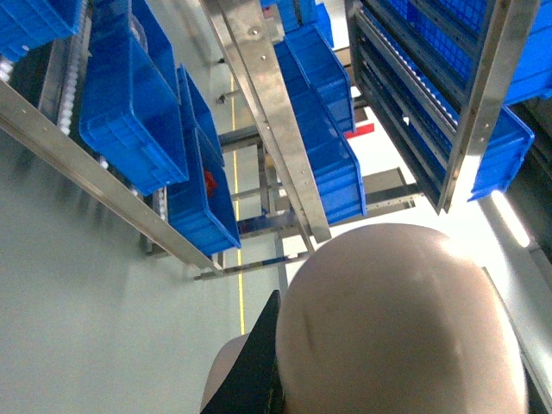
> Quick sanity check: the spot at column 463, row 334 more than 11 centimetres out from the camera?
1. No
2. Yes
1. No
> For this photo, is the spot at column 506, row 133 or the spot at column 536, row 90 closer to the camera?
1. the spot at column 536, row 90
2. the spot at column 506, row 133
1. the spot at column 536, row 90
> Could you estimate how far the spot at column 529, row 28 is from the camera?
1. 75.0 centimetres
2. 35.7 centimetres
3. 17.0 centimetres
1. 75.0 centimetres
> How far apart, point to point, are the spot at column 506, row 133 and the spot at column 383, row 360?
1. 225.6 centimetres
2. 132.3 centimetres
2. 132.3 centimetres
